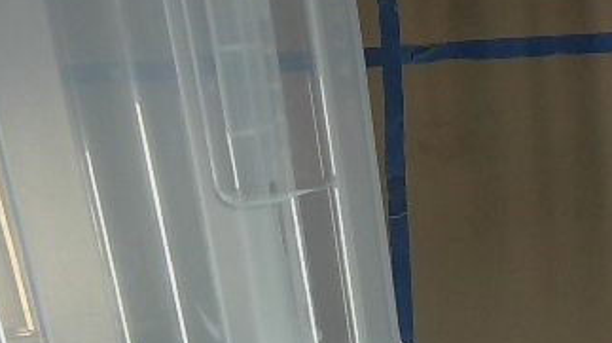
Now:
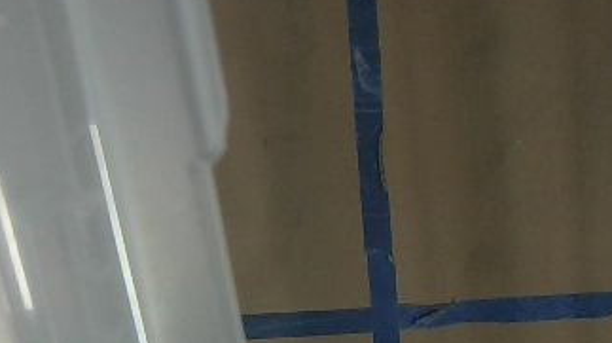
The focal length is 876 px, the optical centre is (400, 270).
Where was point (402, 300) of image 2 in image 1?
[403, 41]
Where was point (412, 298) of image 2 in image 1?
[410, 39]
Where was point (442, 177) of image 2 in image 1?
out of view
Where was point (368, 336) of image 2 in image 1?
[379, 69]
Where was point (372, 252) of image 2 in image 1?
[382, 3]
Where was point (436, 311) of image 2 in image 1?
[428, 50]
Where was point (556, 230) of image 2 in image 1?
out of view
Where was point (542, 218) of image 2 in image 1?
out of view
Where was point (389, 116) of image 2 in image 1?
out of view
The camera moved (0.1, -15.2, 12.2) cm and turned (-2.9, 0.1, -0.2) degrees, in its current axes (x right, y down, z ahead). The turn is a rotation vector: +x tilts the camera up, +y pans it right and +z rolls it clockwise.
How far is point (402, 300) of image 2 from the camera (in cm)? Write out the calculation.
Match in image 1: (403, 41)
Lens distortion: small
Without the rotation = (403, 41) rotated by (2.9, -0.1, 0.2) degrees = (402, -7)
Disparity in y = -7 - 300 = -307 px
Pixels from centre = -7 - 270 = -277 px
Depth = (focal length × move down - pixels from centre × move ahead) / disparity = (876 × (-15.2) - (-277) × 12.2) / (-307) = (-13315.2 - (-3379.4)) / (-307) = -9935.8 / (-307) = 32.4 cm
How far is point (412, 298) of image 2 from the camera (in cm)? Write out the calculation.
Match in image 1: (410, 39)
Lens distortion: small
Without the rotation = (410, 39) rotated by (2.9, -0.1, 0.2) degrees = (410, -9)
Disparity in y = -9 - 298 = -307 px
Pixels from centre = -9 - 270 = -279 px
Depth = (focal length × move down - pixels from centre × move ahead) / disparity = (876 × (-15.2) - (-279) × 12.2) / (-307) = (-13315.2 - (-3403.8)) / (-307) = -9911.4 / (-307) = 32.3 cm
